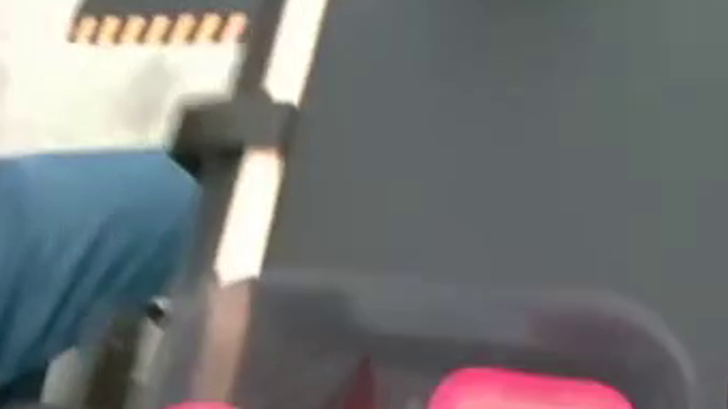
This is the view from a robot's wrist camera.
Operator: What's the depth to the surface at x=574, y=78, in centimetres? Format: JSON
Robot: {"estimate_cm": 28.5}
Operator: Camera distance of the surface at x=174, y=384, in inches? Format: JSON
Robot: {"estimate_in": 7.6}
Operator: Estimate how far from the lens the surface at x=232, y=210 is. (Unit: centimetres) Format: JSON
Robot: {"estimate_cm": 31.3}
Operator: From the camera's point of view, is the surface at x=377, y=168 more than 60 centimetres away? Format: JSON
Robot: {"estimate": false}
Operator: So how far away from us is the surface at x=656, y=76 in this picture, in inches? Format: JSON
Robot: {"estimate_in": 10.7}
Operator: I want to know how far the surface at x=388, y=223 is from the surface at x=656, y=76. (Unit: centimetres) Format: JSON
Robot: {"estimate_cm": 12.4}
